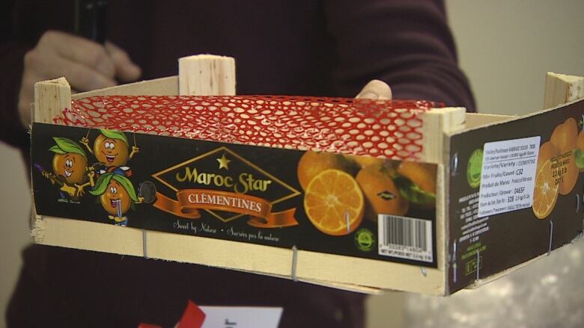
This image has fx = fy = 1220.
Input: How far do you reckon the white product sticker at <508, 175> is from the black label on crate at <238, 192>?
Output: Around 0.176m
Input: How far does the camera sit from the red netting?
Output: Around 0.853m
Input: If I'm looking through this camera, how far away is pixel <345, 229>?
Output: Around 0.775m
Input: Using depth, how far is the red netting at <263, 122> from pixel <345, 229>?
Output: Around 0.118m
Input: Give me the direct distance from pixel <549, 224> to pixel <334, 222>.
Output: Around 0.158m
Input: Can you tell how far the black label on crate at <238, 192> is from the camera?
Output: Around 0.804m
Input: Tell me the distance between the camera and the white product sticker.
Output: Around 0.786m
